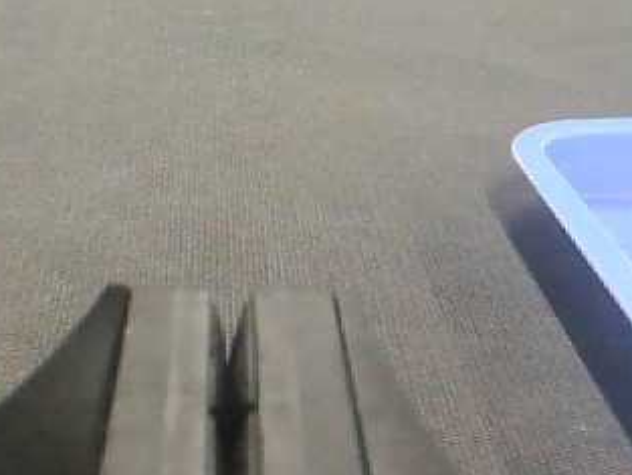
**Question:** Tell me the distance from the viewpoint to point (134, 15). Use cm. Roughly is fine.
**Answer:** 68 cm

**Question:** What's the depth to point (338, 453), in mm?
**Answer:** 88 mm

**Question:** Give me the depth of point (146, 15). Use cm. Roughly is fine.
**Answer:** 68 cm

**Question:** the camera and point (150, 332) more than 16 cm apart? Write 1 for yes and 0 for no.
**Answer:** 0

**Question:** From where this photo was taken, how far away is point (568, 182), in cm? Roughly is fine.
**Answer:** 46 cm

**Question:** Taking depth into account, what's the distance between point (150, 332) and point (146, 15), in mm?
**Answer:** 610 mm

